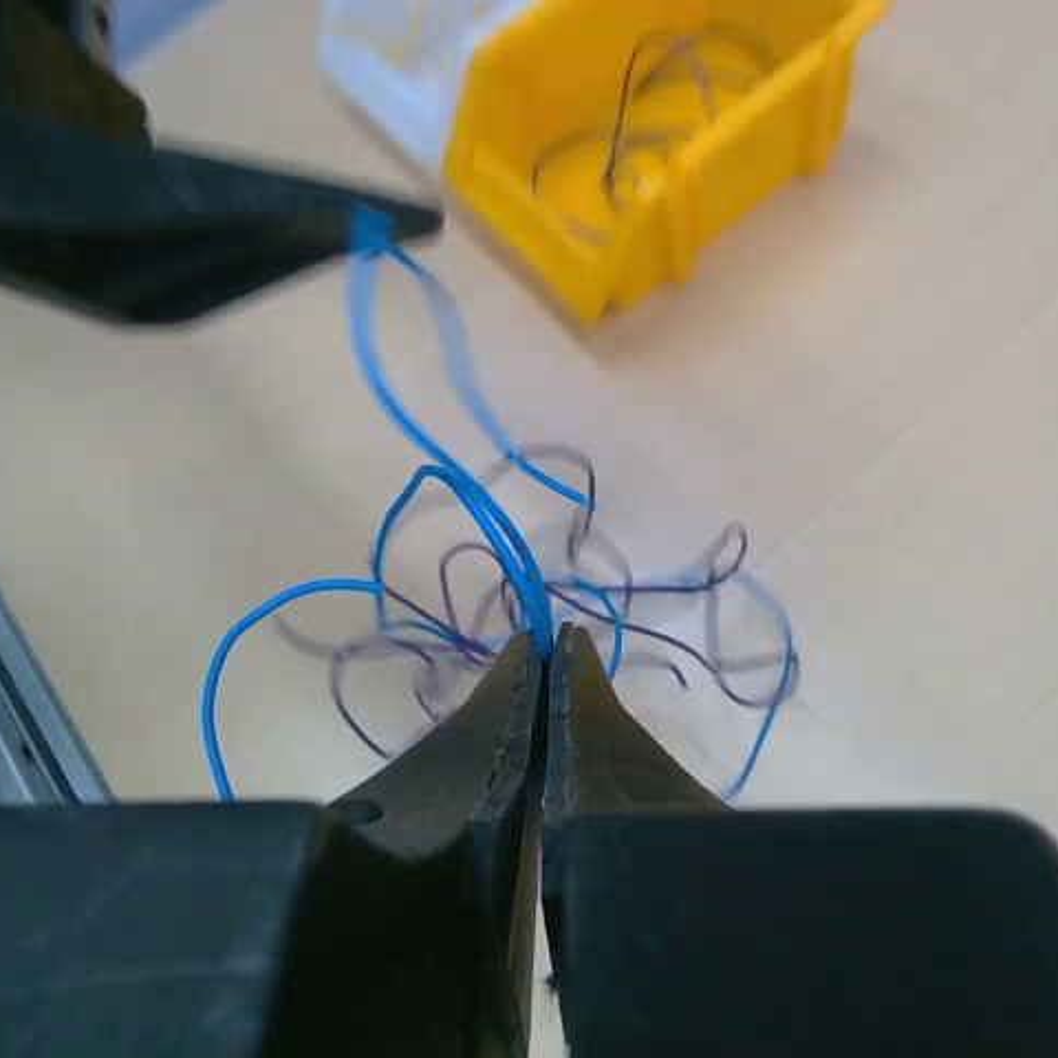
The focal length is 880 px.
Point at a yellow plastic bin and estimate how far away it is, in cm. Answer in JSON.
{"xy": [620, 126], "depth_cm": 44.3}
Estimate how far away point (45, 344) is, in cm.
46.8
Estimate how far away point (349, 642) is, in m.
0.382
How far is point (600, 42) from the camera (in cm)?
41.1
